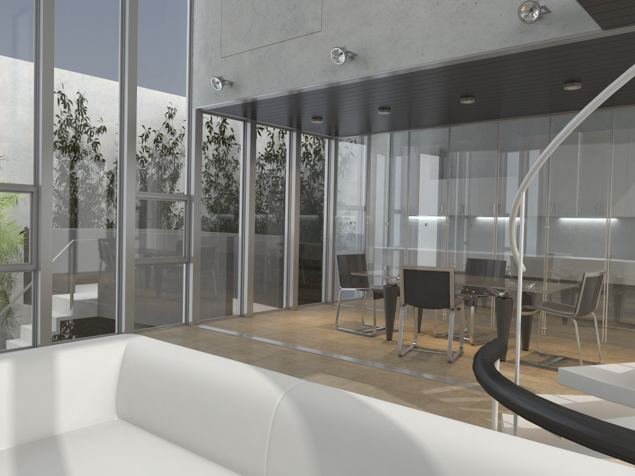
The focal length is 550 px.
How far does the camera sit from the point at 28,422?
2.32 metres

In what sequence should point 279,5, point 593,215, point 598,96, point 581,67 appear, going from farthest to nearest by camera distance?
point 593,215, point 279,5, point 581,67, point 598,96

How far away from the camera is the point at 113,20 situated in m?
6.01

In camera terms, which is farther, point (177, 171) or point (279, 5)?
point (177, 171)

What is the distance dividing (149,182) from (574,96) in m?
4.76

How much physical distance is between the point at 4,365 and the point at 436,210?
20.3ft

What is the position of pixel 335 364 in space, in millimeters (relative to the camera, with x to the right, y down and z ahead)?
(164, 1180, 5117)

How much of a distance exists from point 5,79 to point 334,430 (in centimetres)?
502

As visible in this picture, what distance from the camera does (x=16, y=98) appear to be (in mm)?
5288

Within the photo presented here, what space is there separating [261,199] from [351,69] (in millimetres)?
3025

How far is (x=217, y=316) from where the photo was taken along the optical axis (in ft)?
23.9

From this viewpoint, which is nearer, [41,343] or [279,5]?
[41,343]

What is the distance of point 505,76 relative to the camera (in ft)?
16.5

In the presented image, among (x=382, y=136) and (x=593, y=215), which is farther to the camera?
(x=382, y=136)

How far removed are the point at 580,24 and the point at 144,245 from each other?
192 inches

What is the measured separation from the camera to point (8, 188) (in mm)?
5234

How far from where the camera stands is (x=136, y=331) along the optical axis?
20.8ft

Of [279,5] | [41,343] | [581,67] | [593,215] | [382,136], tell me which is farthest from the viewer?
[382,136]

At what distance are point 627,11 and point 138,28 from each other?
4951 mm

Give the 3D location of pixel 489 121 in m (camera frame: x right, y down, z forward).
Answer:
(2.24, -1.52, 7.17)

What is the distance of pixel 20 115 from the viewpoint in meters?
5.32

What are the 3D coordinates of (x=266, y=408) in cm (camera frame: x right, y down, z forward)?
(-19, 62, 201)

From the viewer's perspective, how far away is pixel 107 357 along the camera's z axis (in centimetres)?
263
